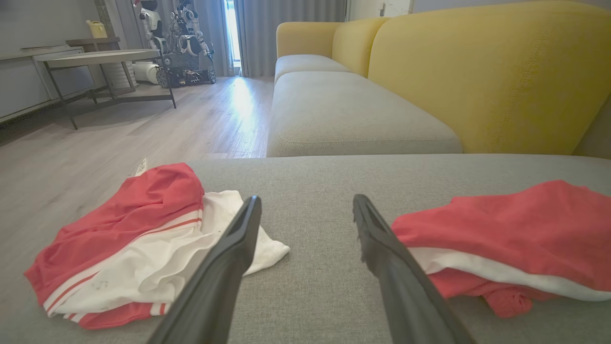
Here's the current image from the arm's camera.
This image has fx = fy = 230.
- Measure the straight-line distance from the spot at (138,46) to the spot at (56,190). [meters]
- 3.004 m
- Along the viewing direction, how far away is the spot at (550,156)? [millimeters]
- 500 mm
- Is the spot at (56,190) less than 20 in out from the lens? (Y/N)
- N
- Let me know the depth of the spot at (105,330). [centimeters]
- 18.9 cm
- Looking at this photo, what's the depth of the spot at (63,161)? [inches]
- 47.6 in
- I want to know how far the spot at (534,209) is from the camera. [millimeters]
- 231 mm
